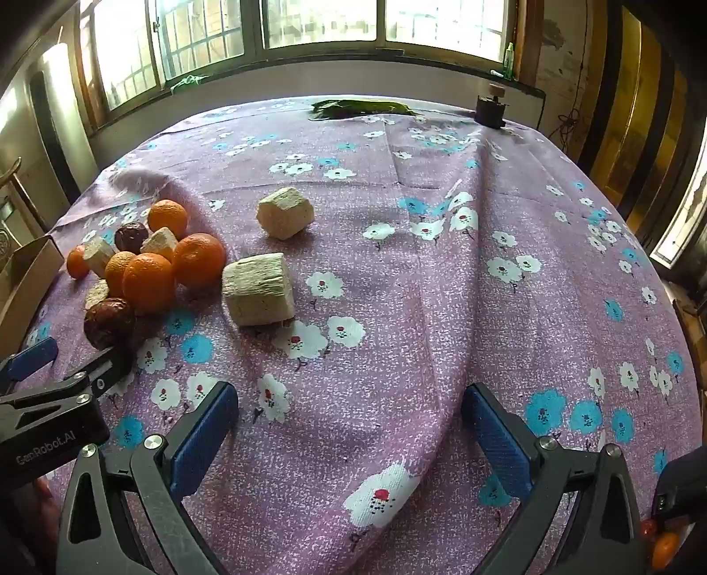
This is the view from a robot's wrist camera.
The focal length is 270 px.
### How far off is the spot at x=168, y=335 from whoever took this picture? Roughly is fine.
Along the camera's viewing axis, the spot at x=168, y=335 is 5 in out.

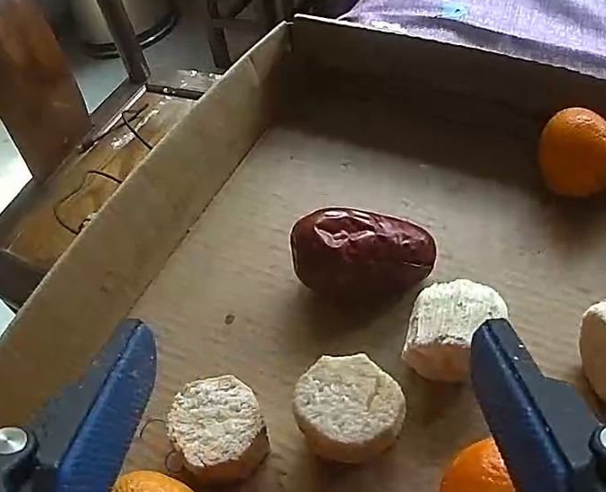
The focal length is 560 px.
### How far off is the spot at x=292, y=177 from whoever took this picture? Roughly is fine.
Along the camera's viewing axis, the spot at x=292, y=177 is 9 in out.

